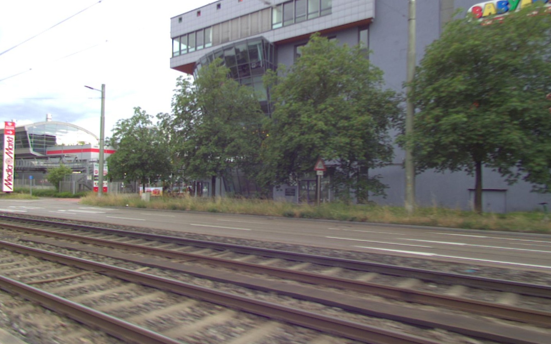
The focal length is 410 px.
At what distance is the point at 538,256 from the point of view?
9.83 meters

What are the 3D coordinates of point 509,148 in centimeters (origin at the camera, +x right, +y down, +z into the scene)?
(1073, -104, 2040)

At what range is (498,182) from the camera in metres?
30.1

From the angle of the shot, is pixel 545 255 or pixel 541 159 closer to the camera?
pixel 545 255

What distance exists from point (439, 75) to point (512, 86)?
10.8 feet

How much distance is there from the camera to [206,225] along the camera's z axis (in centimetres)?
1696

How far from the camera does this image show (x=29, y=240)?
33.0 feet

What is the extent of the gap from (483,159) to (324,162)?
281 inches

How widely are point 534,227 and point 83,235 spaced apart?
15648 millimetres

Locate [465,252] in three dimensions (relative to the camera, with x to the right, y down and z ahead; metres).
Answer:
(4.37, 1.82, 10.17)

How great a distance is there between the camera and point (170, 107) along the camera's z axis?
30389 millimetres

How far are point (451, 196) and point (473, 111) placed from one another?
15.2 m

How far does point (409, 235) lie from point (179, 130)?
794 inches

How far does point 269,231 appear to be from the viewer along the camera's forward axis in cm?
1500

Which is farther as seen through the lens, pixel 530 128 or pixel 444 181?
pixel 444 181

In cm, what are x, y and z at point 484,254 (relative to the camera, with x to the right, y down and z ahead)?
(463, 179, 982)

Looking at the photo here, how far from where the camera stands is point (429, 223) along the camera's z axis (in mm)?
17916

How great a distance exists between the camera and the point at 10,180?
51467 mm

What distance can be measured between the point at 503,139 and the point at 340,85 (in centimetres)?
954

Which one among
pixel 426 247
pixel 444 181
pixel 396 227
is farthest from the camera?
pixel 444 181

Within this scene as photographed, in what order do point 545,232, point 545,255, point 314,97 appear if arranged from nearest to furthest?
point 545,255 < point 545,232 < point 314,97

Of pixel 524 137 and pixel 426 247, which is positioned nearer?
pixel 426 247

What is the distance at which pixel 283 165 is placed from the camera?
78.1 ft
